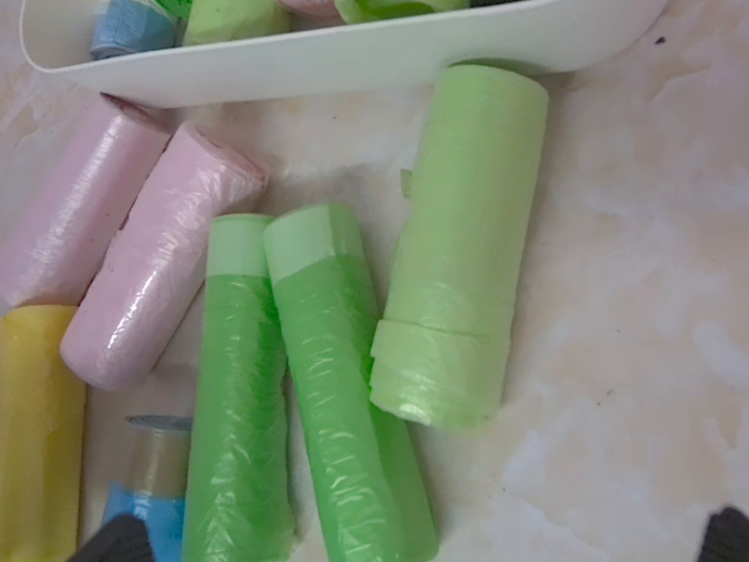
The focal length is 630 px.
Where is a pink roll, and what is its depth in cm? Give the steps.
Pixel: (52, 254)
Edge pixels: (21, 305), (141, 109)
Size in the image = sqrt((141 - 21)^2 + (305 - 109)^2) = 230 px
True size: about 12.8 cm
Distance = focal length * true size / size in the image = 630 * 12.8 / 230 = 35.1 cm
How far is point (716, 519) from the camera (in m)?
0.09
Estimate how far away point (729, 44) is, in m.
0.26
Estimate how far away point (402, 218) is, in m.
0.31
